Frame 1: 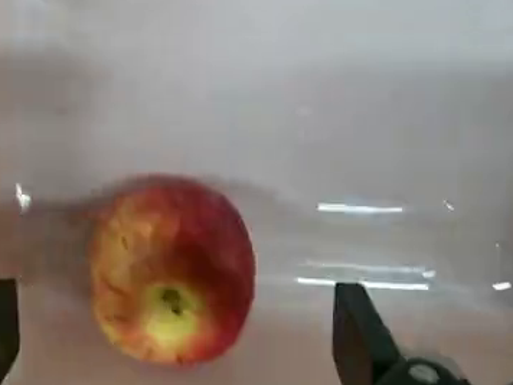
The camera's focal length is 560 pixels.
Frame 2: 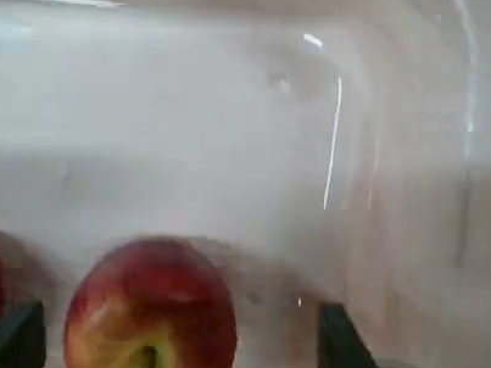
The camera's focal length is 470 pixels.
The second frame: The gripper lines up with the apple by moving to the left.
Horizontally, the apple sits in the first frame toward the left.
